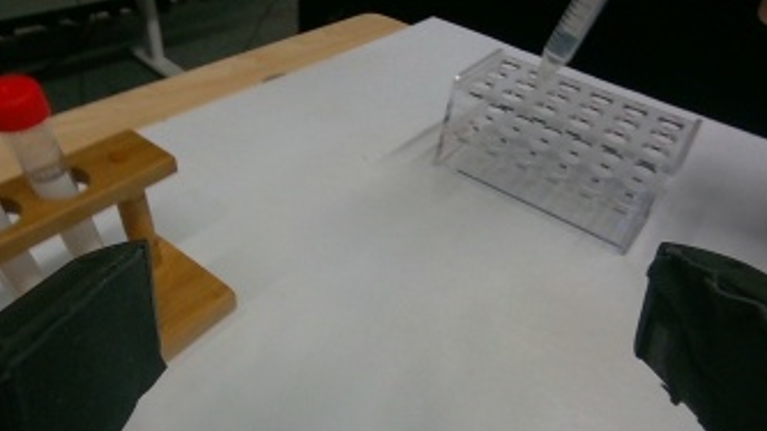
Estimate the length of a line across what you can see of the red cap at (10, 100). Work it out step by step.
Physical size ≈ 2.0 cm
Endpoints: (3, 77), (20, 129)
Apparent size = √((20 − 3)² + (129 − 77)²) = 55 px
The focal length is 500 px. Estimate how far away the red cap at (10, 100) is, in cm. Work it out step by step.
Distance from the camera = focal length × physical size ÷ apparent size = 500 × 2.0 ÷ 55 = 18.2 cm
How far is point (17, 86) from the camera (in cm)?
17.4
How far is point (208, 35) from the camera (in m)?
1.990
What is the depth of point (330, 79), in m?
0.493
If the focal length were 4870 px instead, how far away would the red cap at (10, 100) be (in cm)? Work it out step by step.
Distance from the camera = focal length × physical size ÷ apparent size = 4870 × 2.0 ÷ 55 = 177.1 cm
